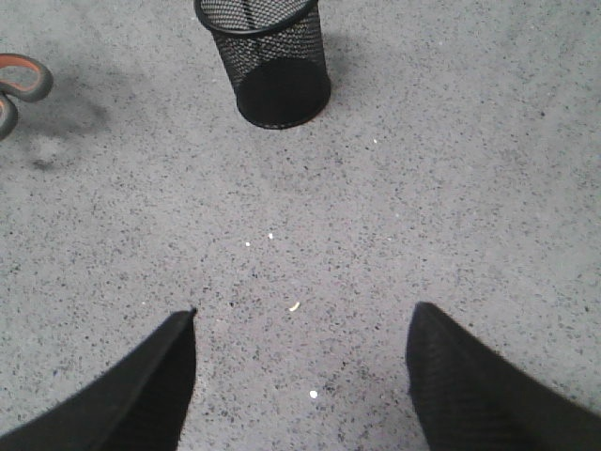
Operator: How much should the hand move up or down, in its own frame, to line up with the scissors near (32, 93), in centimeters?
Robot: up: 3.2 centimeters
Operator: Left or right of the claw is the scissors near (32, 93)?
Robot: left
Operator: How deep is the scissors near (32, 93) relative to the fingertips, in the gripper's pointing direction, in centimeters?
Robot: around 28.4 centimeters
